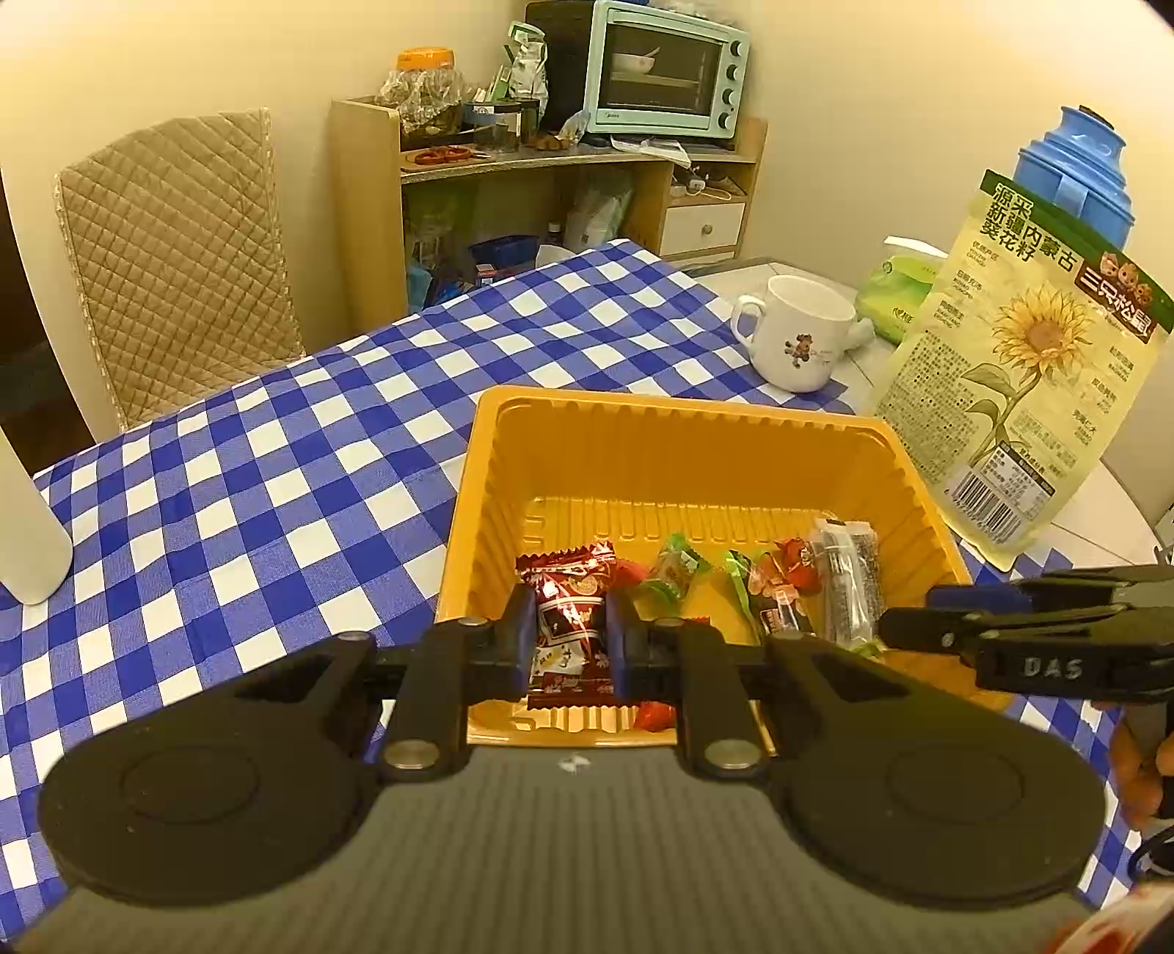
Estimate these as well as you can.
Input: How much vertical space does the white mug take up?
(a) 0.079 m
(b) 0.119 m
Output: (a) 0.079 m
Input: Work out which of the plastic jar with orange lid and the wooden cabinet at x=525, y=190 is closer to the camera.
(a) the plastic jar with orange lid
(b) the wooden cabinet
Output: (a) the plastic jar with orange lid
